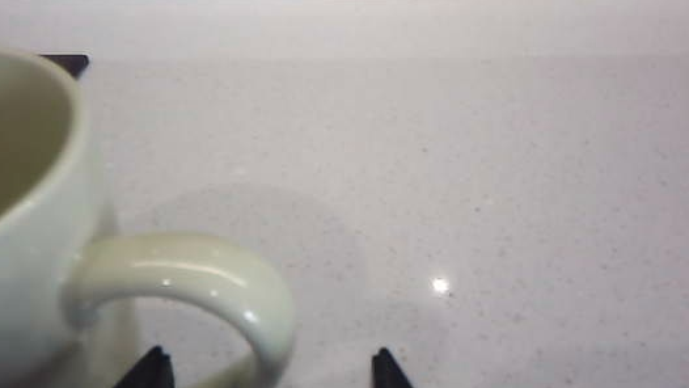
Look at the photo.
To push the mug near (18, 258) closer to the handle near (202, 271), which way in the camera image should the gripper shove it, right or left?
right
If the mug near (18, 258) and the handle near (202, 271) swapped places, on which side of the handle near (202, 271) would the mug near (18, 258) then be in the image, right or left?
right
